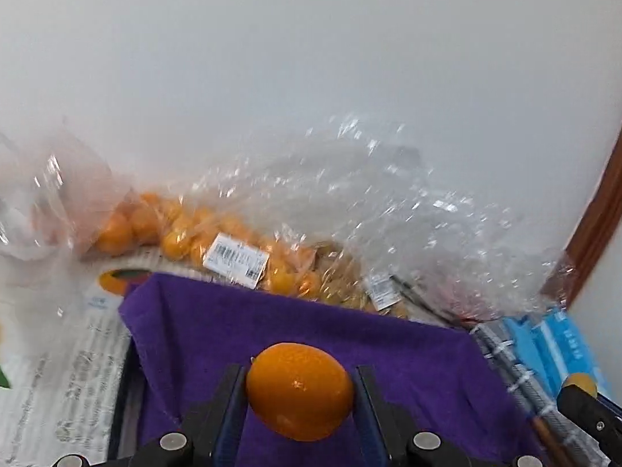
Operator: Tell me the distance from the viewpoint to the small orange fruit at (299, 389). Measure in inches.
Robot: 4.1 in
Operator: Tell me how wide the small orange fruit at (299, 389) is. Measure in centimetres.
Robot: 3.5 cm
